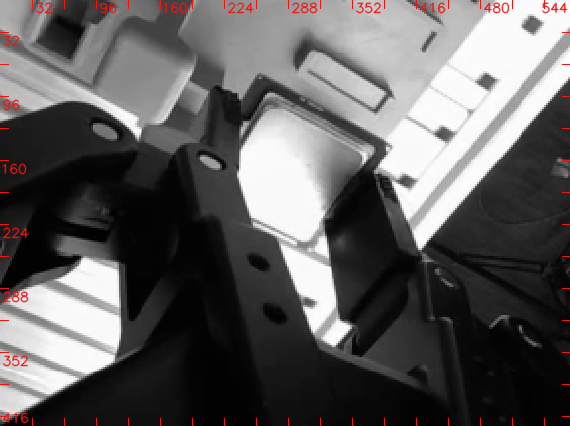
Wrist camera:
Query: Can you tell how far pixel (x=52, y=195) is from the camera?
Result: It's about 3.8 inches away.
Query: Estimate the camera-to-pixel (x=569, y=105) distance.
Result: It's about 50.8 inches away.
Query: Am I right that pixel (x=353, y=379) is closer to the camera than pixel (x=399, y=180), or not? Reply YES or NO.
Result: YES
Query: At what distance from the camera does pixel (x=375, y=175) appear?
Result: Maybe 5.9 inches.
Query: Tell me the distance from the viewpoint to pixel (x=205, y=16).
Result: Estimated at 13.1 inches.
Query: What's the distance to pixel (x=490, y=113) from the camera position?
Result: Close to 15.0 inches.
